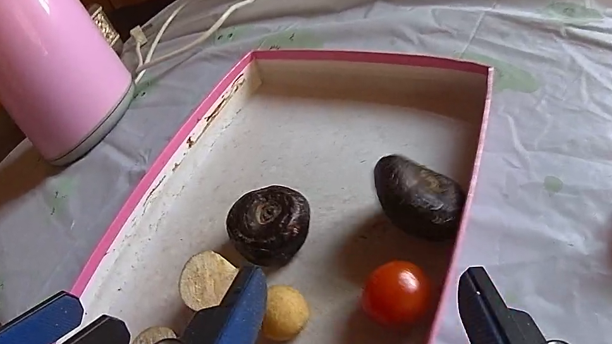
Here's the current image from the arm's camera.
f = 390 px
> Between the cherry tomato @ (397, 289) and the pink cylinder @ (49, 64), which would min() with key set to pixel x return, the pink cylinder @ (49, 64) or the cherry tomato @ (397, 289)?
the pink cylinder
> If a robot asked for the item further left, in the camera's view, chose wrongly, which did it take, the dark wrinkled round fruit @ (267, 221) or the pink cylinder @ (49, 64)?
the dark wrinkled round fruit
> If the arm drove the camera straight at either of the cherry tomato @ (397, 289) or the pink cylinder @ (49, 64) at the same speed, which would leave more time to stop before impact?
the pink cylinder
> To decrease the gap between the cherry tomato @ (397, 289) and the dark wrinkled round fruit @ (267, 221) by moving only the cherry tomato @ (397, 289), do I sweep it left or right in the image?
left
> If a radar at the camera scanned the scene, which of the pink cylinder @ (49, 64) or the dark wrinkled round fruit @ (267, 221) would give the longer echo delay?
the pink cylinder
